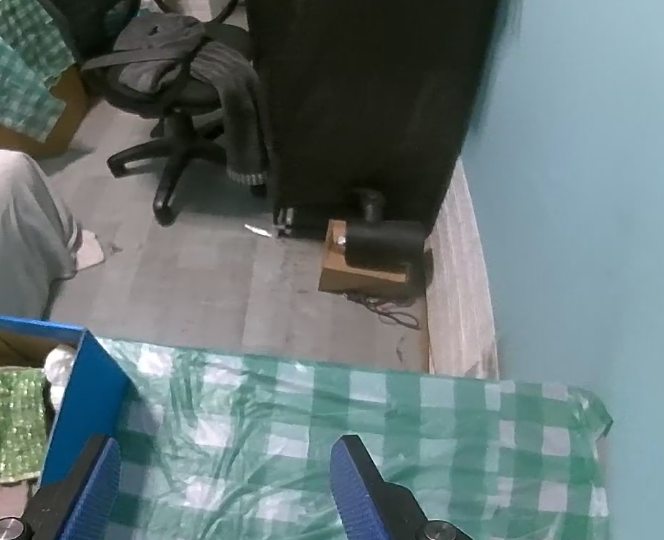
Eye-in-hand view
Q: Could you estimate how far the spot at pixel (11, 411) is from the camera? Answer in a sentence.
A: The distance from the camera to the spot at pixel (11, 411) is 275 millimetres.
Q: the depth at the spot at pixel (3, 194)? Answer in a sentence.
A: The spot at pixel (3, 194) has a depth from the camera of 910 millimetres.
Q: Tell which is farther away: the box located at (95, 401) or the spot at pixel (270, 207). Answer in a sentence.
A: Between the box located at (95, 401) and the spot at pixel (270, 207), the object deeper in the scene is the spot at pixel (270, 207).
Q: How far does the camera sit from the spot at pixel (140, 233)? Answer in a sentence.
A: The spot at pixel (140, 233) appears at a camera distance of 1337 millimetres.
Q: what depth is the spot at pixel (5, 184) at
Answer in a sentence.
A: The camera sees the spot at pixel (5, 184) at a depth of 922 millimetres.
